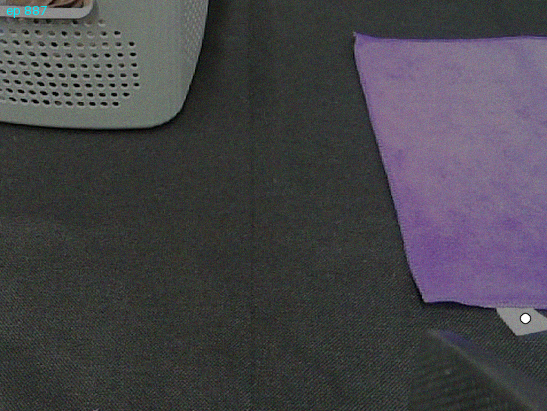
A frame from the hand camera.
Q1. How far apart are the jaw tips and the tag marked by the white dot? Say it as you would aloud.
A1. thirty-three centimetres

